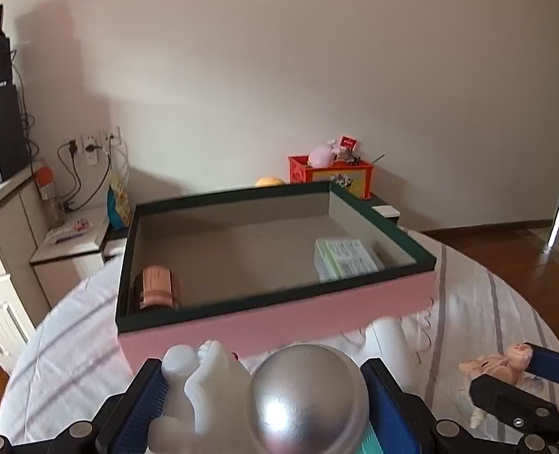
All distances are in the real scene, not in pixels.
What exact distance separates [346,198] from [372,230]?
0.236 ft

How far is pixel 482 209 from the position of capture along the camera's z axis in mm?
2039

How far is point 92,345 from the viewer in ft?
0.805

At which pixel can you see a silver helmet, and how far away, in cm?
(269, 411), 8.1 cm

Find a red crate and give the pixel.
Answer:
[333,173]

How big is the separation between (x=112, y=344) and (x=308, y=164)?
128.3 centimetres

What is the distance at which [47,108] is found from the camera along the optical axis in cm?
106.0

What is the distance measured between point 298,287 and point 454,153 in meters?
1.921

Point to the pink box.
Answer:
(269, 316)

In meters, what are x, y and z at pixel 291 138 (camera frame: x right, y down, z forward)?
(0.056, -0.407, 1.461)

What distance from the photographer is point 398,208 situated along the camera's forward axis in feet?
5.913

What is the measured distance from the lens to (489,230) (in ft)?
7.081

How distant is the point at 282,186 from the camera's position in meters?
0.457

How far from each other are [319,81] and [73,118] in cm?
107.9

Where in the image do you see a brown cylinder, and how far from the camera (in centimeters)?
(158, 287), 25.7 centimeters

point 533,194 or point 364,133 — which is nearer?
point 364,133

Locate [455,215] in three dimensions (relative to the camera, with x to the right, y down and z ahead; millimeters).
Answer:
(1177, -112, 1971)

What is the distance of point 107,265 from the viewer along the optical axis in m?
0.369

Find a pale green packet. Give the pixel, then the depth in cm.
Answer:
(346, 258), 31.9 cm

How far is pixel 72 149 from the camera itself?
115.7cm

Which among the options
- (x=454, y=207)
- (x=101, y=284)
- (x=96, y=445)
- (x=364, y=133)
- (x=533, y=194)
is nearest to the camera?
(x=96, y=445)

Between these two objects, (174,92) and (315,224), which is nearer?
(315,224)
